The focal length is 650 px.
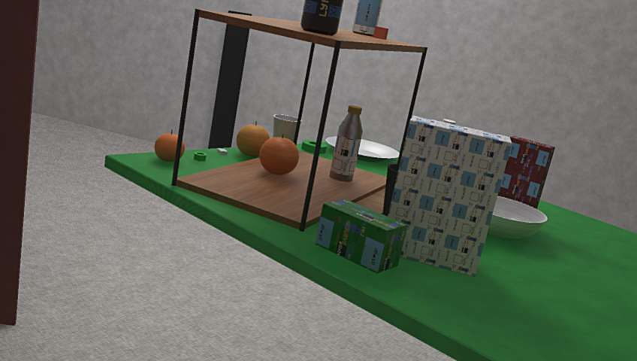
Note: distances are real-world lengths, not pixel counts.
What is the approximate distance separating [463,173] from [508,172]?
0.41 meters

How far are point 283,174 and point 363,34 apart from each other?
1.168 feet

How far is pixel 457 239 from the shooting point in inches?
41.35

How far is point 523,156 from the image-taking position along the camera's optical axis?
1376mm

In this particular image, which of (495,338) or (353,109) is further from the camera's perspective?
(353,109)

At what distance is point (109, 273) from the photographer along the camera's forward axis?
8.700 ft

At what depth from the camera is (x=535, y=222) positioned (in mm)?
1241

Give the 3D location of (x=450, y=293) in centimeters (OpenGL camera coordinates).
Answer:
(19.7, -16.9, -97.3)

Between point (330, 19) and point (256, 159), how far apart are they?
45.5cm

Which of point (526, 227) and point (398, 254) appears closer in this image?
point (398, 254)

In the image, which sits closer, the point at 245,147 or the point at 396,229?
the point at 396,229

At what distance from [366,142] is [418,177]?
2.700ft

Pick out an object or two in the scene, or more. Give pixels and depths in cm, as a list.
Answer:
- block (380,32): 140.2 cm
- box (360,235): 100.4 cm

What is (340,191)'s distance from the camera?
1345mm

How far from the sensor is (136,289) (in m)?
2.57

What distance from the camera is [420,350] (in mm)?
2524

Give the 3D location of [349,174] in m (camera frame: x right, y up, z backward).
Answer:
(0.068, 0.012, -1.425)

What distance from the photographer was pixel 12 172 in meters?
2.02
